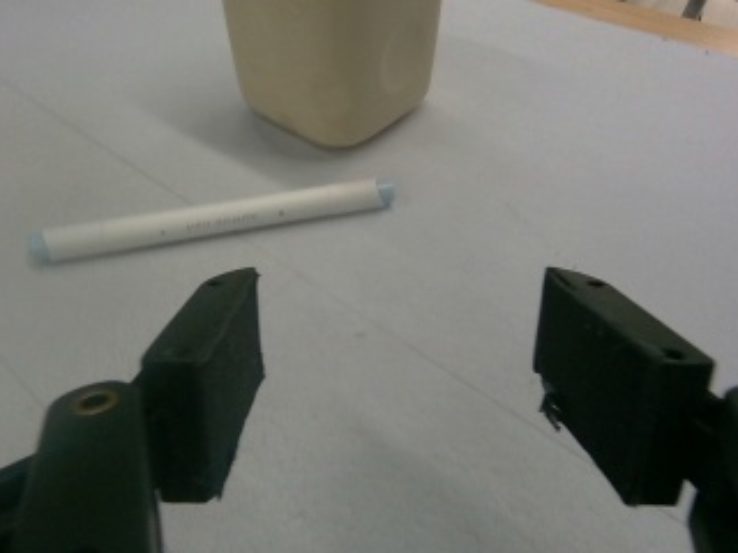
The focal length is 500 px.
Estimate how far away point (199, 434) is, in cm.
7.0
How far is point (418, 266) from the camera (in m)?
0.198
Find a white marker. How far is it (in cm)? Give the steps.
Position in the image: (91, 238)
Edge pixels: (31, 248), (393, 191)
Size in pixels = sqrt((393 - 31)^2 + (248 - 191)^2) = 366 px
Actual size: about 14.8 cm
Depth = focal length * actual size / size in pixels = 500 * 14.8 / 366 = 20.2 cm
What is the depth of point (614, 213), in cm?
21.8
